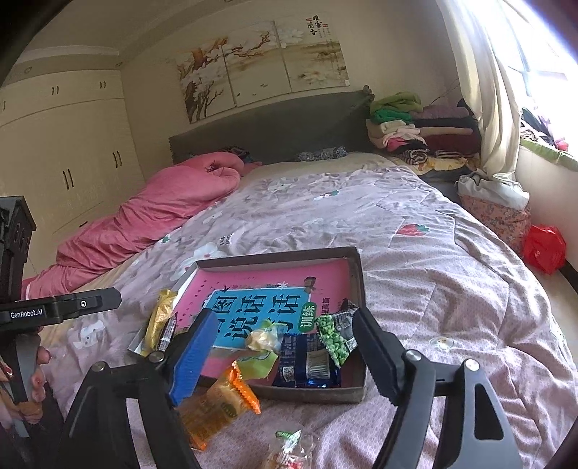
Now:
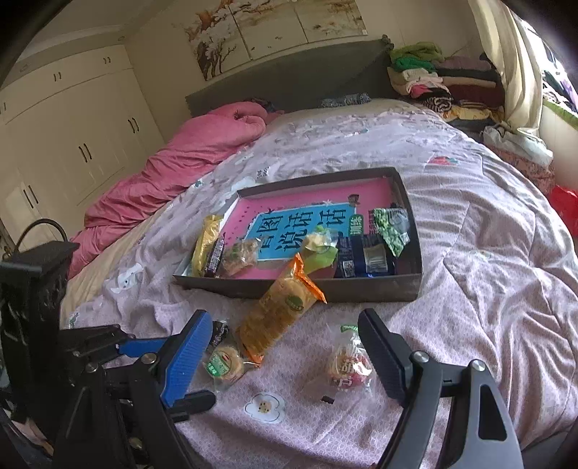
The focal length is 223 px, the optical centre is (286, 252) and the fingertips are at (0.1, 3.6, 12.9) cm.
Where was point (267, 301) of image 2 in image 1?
[206, 402]
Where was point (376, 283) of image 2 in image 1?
[315, 392]
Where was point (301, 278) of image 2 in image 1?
[236, 387]
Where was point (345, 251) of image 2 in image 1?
[288, 353]
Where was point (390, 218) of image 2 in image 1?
[337, 323]
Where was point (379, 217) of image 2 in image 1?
[324, 325]
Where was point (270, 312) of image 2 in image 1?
[208, 411]
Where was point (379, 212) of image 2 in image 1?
[324, 319]
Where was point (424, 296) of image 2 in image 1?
[368, 401]
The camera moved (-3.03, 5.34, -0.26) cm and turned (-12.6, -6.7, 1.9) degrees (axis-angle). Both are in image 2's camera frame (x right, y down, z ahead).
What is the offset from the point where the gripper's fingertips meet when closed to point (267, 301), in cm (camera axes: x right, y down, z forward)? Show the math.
Same point in image 1: (206, 402)
Lens distortion: too large to triangulate
Estimated depth ≈ 18.4 cm
Right of the camera ≈ -1.6 cm
Down from the camera ≈ 4.2 cm
From the fingertips = (right, down, depth) − fingertips = (-1.6, 4.2, 18.4) − (0.1, 3.6, 12.9) = (-1.7, 0.6, 5.5) cm
Between the fingers? no
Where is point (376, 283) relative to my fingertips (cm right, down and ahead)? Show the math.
Same point in image 1: (315, 392)
Lens distortion: too large to triangulate
Estimated depth ≈ 17.9 cm
Right of the camera ≈ 7.8 cm
Down from the camera ≈ 2.7 cm
From the fingertips = (right, down, depth) − fingertips = (7.8, 2.7, 17.9) − (0.1, 3.6, 12.9) = (7.7, -0.9, 5.0) cm
Between the fingers? no
